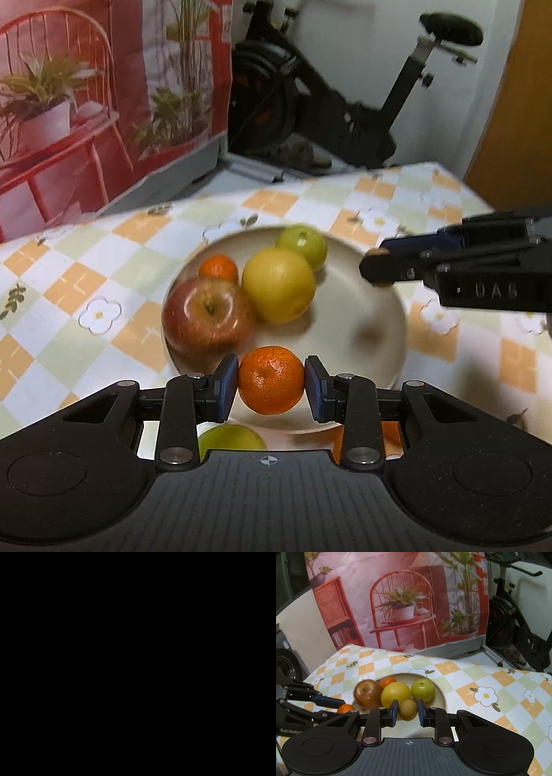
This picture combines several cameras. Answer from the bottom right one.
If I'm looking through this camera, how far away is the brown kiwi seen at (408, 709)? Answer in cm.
13.5 cm.
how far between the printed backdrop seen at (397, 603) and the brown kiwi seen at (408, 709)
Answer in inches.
Somewhere around 30.0 in.
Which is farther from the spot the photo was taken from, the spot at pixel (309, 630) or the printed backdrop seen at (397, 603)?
The spot at pixel (309, 630) lies farther out.
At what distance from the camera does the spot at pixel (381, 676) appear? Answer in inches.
The depth is 14.2 in.
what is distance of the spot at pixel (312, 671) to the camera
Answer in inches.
It's 46.3 in away.
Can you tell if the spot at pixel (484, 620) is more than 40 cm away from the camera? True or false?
true
